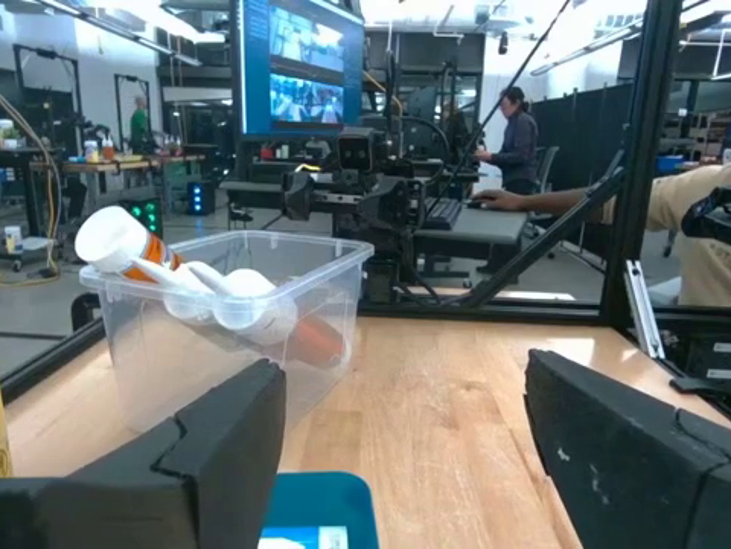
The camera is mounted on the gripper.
Please tell me whether the point at x=213, y=75 or the point at x=667, y=37 is farther from the camera.
The farther one is the point at x=213, y=75.
What's the additional depth of the point at x=695, y=109 compared with the point at x=247, y=139? Round it.
The gap is 3.6 m.
Is the point at x=646, y=468 more remote from the camera than the point at x=247, y=218? Write 1 for yes and 0 for no.
0
